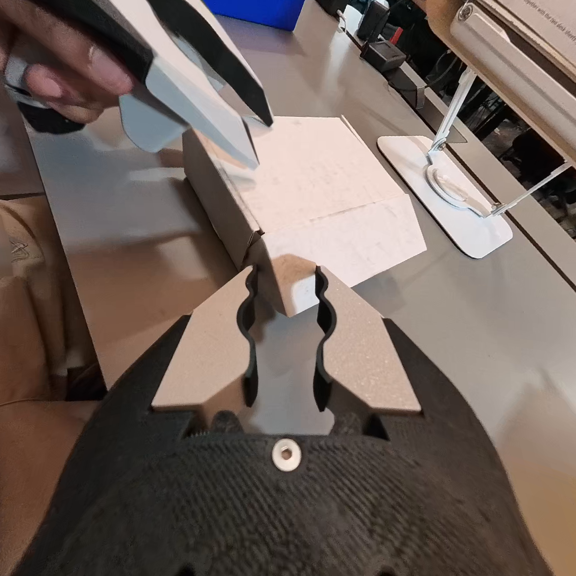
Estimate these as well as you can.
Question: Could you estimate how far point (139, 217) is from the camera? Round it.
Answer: Somewhere near 0.18 m.

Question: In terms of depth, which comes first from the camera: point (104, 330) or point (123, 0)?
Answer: The closer one is point (123, 0).

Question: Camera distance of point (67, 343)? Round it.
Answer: Roughly 0.23 m.

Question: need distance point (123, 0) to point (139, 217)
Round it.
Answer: They're about 0.11 m apart.

